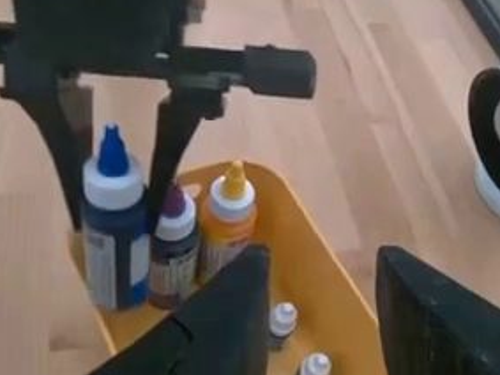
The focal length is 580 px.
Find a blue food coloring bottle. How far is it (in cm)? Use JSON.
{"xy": [113, 229], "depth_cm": 28.0}
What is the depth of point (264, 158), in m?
0.503
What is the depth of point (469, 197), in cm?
51.6
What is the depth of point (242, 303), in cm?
8.0
